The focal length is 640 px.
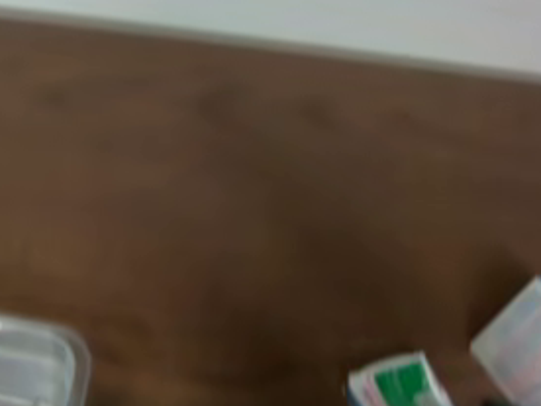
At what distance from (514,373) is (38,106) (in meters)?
0.389

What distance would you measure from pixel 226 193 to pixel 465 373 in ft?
0.663

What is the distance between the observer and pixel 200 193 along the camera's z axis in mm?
479

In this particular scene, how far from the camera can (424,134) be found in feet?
1.845

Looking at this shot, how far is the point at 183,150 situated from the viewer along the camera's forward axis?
50.1 centimetres

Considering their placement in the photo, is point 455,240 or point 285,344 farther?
point 455,240

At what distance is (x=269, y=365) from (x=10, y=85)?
0.312m

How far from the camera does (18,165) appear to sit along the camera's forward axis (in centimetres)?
46.0

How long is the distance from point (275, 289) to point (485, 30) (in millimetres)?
311

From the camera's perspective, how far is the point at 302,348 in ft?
1.382

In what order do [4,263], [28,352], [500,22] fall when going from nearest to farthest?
[28,352] < [4,263] < [500,22]

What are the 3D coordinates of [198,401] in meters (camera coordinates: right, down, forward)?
(-0.044, 0.121, 0.385)

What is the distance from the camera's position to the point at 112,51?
0.552 metres

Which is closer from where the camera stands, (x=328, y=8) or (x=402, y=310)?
(x=402, y=310)

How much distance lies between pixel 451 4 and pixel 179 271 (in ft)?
1.068

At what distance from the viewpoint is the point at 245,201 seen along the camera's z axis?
0.484m

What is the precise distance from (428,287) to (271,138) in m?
0.165

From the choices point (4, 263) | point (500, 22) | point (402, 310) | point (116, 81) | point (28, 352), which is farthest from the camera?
point (500, 22)

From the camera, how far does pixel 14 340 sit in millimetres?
301

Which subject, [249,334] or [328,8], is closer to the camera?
[249,334]

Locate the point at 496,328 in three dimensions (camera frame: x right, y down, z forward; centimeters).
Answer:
(13.4, 7.6, 41.3)

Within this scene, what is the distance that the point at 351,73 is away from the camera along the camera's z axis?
1.946 ft

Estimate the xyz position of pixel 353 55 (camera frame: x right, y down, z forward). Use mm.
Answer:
(73, -134, 606)
